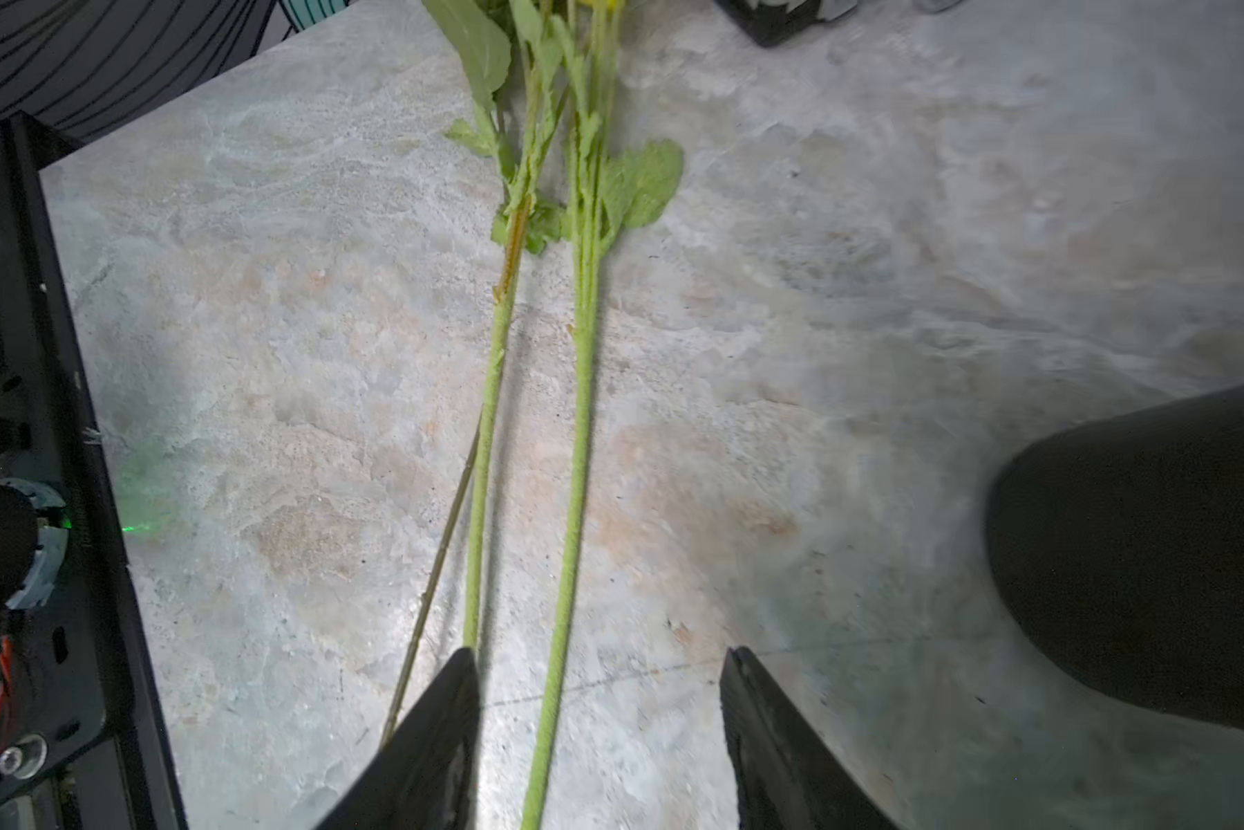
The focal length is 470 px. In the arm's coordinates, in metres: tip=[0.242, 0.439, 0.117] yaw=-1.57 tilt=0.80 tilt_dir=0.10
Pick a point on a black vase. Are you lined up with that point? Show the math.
Black vase: at (1117, 503)
Spot straight below the gripper: (621, 625)
Error right in the picture ≈ 0.163 m
Error up in the picture ≈ 0.040 m
Picture right, in the arm's axes = (cos(yaw), sin(yaw)) = (cos(-1.57), sin(-1.57)) = (0.001, -1.000)
Picture up, in the arm's axes = (-sin(yaw), cos(yaw)) = (1.000, 0.001)
Move = error right · picture right + error up · picture up = 0.163 · (0.001, -1.000) + 0.040 · (1.000, 0.001) = (0.040, -0.163) m
New position = tip + move = (0.242, 0.439) + (0.040, -0.163) = (0.282, 0.276) m
Distance to move = √(0.040² + (-0.163)²) = 0.168 m
Lined up (within 0.02 m)? 0.168 ≥ 0.02, so no
